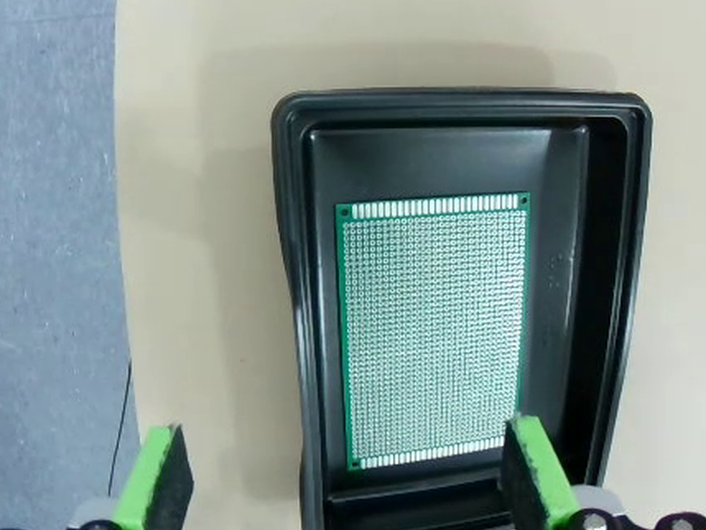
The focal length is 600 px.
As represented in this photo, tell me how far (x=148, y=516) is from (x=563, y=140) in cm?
20.2

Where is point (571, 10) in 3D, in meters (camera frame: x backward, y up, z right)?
(-0.217, 0.104, 0.090)

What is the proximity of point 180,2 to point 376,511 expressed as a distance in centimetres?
22.5

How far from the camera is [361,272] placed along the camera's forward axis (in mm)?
229

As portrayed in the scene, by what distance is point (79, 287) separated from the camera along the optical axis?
1083mm

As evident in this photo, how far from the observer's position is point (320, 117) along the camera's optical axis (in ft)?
0.60

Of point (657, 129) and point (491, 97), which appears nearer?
point (491, 97)

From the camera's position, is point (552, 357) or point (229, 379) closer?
point (229, 379)

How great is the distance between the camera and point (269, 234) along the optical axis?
0.726 feet

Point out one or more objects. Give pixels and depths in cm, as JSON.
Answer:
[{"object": "BCB", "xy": [431, 336], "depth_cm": 24.3}]

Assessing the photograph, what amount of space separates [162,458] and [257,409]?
4.74 inches

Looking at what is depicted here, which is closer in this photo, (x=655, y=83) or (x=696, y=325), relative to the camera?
(x=655, y=83)

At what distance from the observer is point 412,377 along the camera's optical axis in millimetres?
247

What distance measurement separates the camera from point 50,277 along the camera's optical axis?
1.07m

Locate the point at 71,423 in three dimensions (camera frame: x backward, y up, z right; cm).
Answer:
(-116.2, -34.8, -61.1)

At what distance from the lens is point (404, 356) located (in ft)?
0.80

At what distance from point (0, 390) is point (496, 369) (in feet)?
3.99

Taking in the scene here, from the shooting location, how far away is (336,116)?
185 mm
